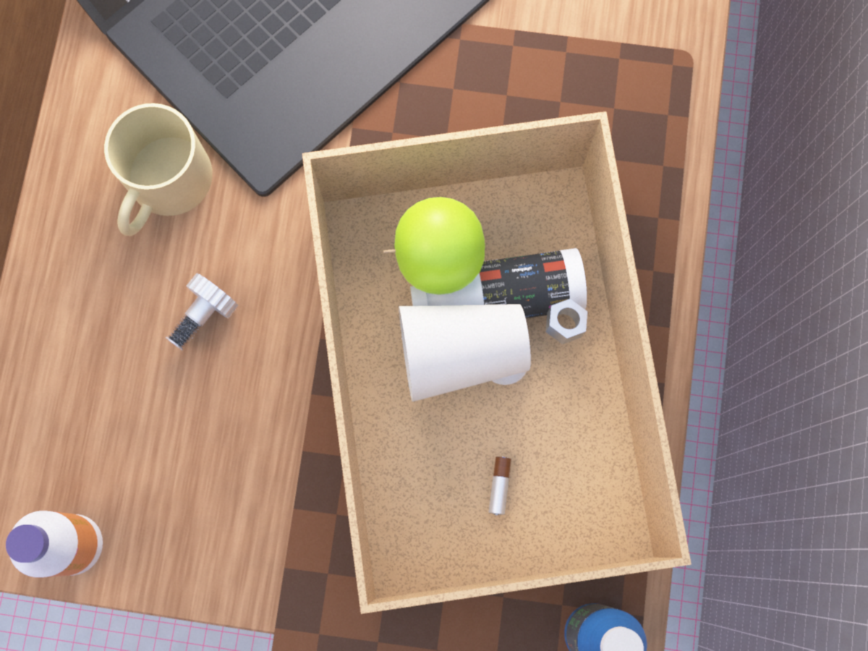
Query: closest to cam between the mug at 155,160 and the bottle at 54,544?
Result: the bottle
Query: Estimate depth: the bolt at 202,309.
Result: 997mm
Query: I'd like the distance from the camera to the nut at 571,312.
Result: 971mm
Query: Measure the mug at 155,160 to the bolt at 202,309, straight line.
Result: 165mm
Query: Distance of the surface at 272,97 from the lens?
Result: 1061mm
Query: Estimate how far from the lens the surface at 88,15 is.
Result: 1063mm
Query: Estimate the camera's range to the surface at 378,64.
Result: 1067mm
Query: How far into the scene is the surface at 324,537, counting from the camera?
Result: 986mm
